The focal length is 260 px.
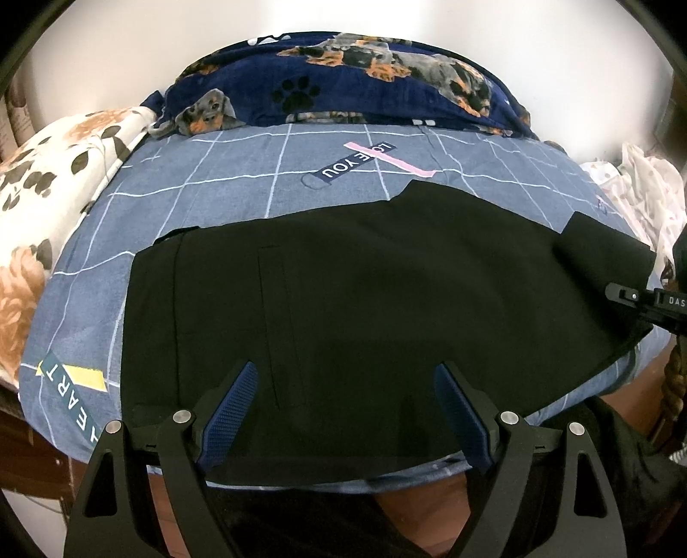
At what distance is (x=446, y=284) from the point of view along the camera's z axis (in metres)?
0.190

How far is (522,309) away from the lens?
0.183m

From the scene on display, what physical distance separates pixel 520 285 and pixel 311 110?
1.270 ft

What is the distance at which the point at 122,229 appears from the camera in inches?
8.73

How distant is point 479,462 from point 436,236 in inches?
7.46

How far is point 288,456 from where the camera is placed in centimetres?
12.2

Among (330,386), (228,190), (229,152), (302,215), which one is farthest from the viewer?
(229,152)

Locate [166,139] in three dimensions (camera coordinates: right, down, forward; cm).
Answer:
(-33.4, -28.6, 35.3)

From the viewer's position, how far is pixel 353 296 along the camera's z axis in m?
0.177

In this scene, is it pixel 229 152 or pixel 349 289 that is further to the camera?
pixel 229 152

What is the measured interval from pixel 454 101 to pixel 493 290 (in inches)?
15.64

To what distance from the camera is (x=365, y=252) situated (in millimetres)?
195

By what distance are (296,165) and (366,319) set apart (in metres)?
0.224

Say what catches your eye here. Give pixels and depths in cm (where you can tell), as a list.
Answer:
- navy dog-print blanket (369,85): 33.5 cm
- blue checked bed sheet (241,198): 25.7 cm
- floral pillow (38,201)

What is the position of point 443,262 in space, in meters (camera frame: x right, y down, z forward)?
(0.080, -0.023, 0.202)

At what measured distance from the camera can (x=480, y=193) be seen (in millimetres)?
290

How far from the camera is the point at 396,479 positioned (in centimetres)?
13.5

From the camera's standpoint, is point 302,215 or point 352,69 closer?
point 302,215
